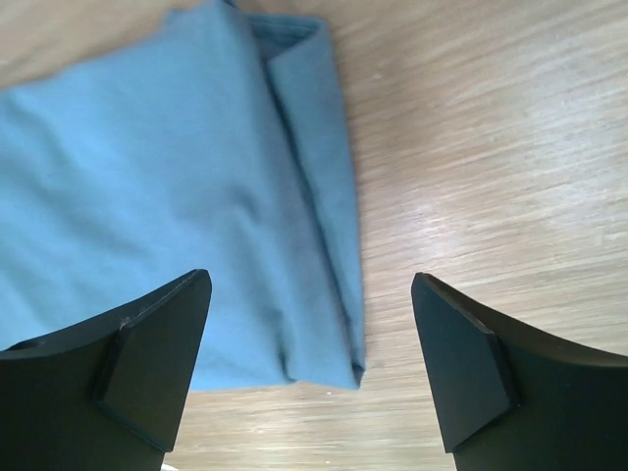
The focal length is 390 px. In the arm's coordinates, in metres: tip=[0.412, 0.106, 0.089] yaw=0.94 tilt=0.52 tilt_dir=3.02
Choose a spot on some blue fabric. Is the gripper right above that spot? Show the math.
Blue fabric: at (188, 149)
Spot straight below the gripper: (344, 217)
Error right in the picture ~ -0.084 m
Error up in the picture ~ 0.034 m
Picture right, in the arm's axes = (cos(yaw), sin(yaw)) = (cos(0.94), sin(0.94)) = (0.590, 0.808)
Picture up, in the arm's axes = (-sin(yaw), cos(yaw)) = (-0.808, 0.590)
Move = error right * picture right + error up * picture up = -0.084 * (0.590, 0.808) + 0.034 * (-0.808, 0.590) = (-0.077, -0.048) m
New position = tip + move = (0.412, 0.106) + (-0.077, -0.048) = (0.335, 0.058) m
Length of the move = sqrt((-0.077)**2 + (-0.048)**2) = 0.091 m
Lined up (within 0.02 m)? 0.091 >= 0.02, so no
